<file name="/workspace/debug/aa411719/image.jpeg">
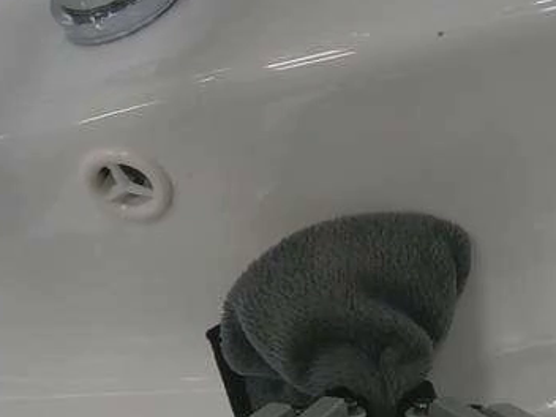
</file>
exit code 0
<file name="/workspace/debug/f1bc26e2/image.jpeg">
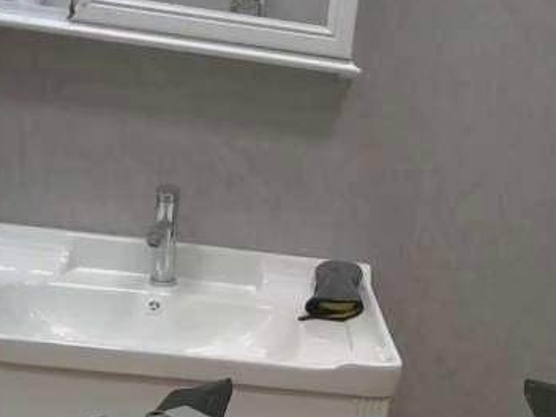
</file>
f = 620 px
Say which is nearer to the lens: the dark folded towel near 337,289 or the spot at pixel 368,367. the spot at pixel 368,367
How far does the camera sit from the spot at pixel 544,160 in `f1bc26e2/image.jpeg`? approximately 103.2 centimeters
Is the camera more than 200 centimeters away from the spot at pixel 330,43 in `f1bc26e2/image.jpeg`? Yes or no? no
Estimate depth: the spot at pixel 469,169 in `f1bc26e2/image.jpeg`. approximately 104.1 centimeters
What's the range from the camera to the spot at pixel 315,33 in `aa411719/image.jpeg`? approximately 16.3 centimeters
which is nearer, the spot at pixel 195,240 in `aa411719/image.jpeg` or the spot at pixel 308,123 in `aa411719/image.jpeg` the spot at pixel 308,123 in `aa411719/image.jpeg`
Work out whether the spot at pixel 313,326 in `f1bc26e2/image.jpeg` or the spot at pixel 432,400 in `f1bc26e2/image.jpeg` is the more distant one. the spot at pixel 432,400 in `f1bc26e2/image.jpeg`
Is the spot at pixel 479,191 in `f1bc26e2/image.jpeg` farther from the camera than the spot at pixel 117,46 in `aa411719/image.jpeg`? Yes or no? yes
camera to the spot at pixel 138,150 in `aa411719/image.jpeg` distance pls approximately 18.8 centimeters
